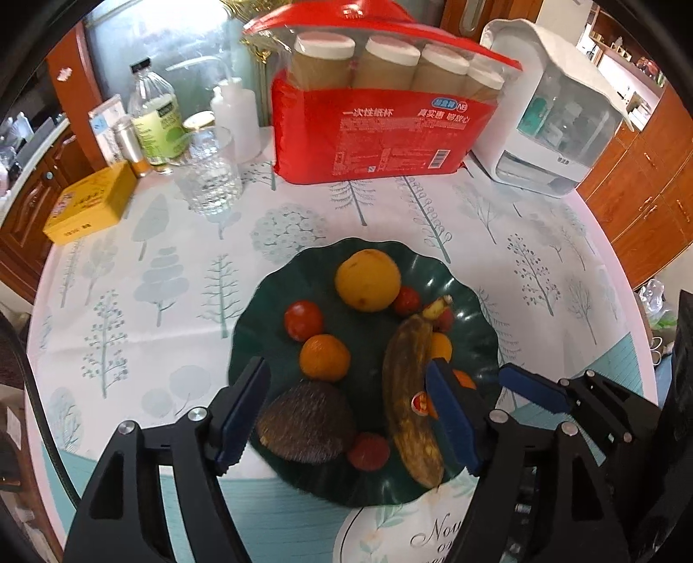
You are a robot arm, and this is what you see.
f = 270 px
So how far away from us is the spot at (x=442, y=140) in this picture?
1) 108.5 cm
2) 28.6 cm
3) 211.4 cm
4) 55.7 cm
2) 28.6 cm
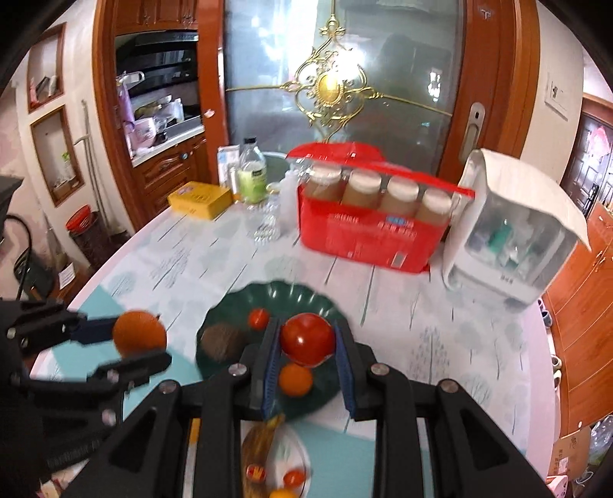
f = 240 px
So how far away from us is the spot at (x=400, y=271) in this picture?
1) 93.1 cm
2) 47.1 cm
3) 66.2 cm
2) 47.1 cm
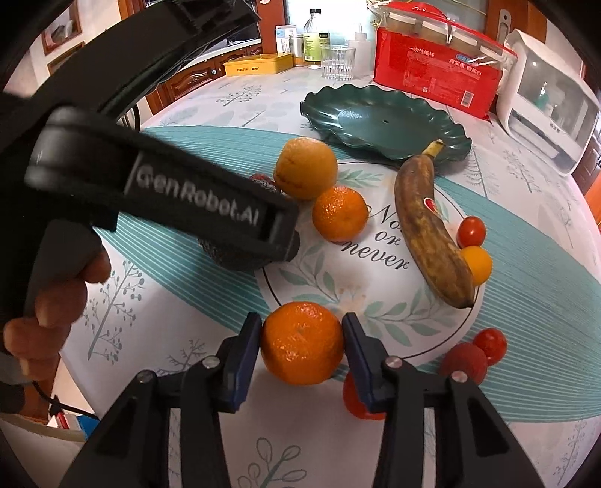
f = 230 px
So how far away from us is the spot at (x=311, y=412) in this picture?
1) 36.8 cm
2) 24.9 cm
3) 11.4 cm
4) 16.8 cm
3) 11.4 cm
